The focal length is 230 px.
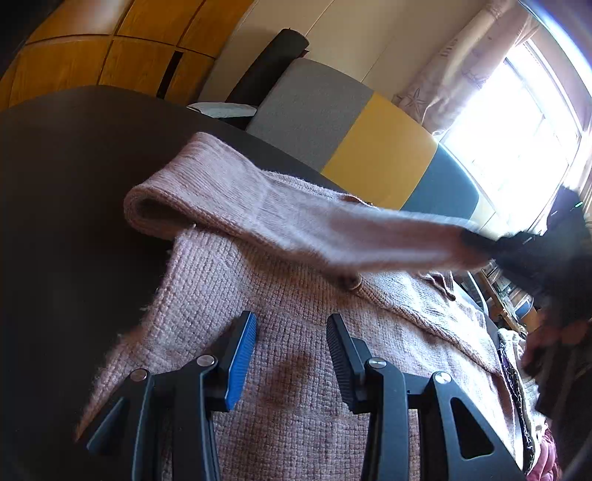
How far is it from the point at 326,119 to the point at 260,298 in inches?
35.15

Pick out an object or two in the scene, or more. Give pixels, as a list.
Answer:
- dark table (67, 222)

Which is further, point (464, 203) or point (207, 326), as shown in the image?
point (464, 203)

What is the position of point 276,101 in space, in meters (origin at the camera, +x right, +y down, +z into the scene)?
(-0.062, -0.633, 0.779)

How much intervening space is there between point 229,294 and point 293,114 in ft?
2.954

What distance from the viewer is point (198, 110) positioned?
0.480 m

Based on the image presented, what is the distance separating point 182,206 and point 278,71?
990mm

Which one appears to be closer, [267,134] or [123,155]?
[123,155]

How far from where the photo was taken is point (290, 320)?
0.132m

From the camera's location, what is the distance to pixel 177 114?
35.9 cm

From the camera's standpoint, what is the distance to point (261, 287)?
0.138m

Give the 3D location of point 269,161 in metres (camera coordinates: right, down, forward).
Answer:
(-0.039, -0.165, 0.372)

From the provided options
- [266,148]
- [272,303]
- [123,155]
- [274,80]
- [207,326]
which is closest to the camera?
[207,326]

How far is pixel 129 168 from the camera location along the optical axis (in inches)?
7.42

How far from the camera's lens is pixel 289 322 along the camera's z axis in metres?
0.130

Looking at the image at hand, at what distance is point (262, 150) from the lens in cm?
39.5

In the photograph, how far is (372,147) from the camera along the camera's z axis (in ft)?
2.709

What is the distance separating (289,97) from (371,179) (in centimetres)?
48.5
